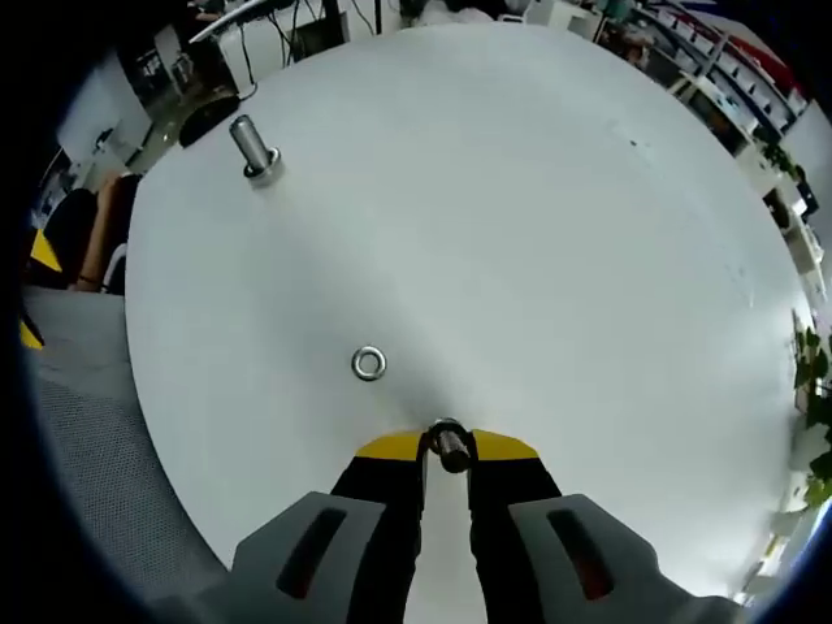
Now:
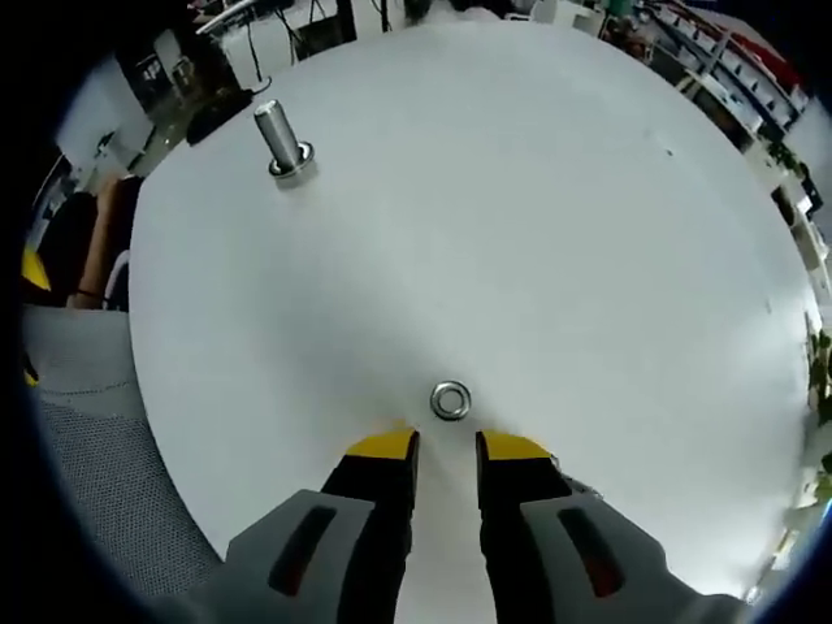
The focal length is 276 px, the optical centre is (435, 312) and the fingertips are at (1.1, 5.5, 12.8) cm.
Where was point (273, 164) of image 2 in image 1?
[247, 167]
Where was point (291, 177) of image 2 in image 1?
[263, 178]
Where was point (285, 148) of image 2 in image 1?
[255, 153]
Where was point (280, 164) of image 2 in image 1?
[252, 167]
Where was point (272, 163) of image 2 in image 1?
[246, 166]
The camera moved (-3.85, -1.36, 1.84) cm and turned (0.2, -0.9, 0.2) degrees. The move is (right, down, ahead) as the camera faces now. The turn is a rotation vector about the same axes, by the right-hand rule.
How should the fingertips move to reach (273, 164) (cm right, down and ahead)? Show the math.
Match in image 1: (247, 167)
Lens distortion: too large to triangulate
Estimated depth ≈ 15.5 cm
Right of the camera ≈ -11.9 cm
Down from the camera ≈ -10.9 cm
Offset = (right, down, depth) - fingertips = (-11.9, -10.9, 15.5) - (1.1, 5.5, 12.8) = (-13.0, -16.4, 2.7) cm
If I closed now, would that point be between the fingertips? no
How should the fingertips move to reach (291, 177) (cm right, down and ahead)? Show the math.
Match in image 1: (263, 178)
Lens distortion: too large to triangulate
Estimated depth ≈ 15.9 cm
Right of the camera ≈ -10.2 cm
Down from the camera ≈ -9.6 cm
Offset = (right, down, depth) - fingertips = (-10.2, -9.6, 15.9) - (1.1, 5.5, 12.8) = (-11.3, -15.1, 3.1) cm
If I closed now, would that point be between the fingertips? no
